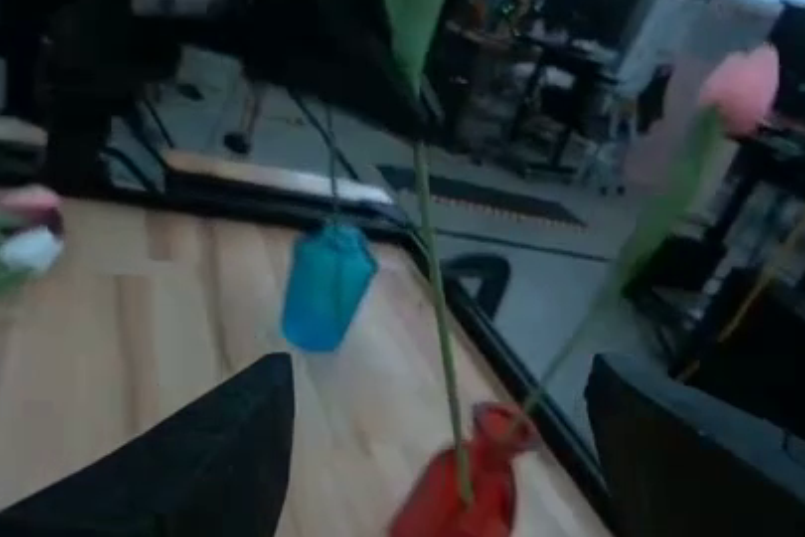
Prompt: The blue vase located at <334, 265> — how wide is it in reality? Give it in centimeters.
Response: 5.9cm

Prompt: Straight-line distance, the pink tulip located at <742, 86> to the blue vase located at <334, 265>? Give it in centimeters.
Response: 29.8cm

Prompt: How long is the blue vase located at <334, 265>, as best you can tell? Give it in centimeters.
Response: 10.2cm

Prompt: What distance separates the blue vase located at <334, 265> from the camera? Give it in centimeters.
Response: 50.2cm

